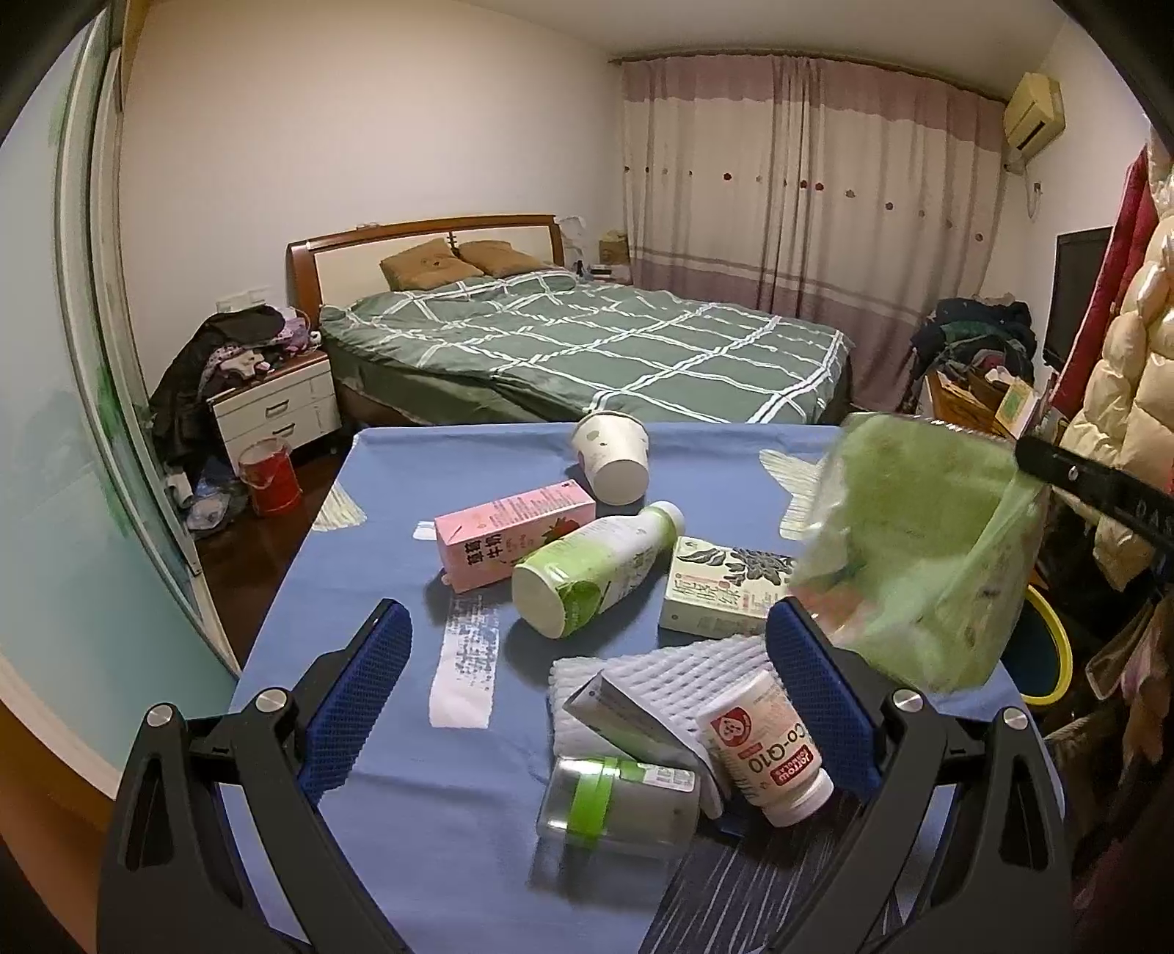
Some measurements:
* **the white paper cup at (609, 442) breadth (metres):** 0.067
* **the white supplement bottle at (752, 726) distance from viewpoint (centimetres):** 18.9
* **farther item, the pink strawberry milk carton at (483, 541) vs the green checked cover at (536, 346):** green checked cover
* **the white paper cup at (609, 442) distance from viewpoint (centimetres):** 43.6
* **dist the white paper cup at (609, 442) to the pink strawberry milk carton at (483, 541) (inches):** 6.7
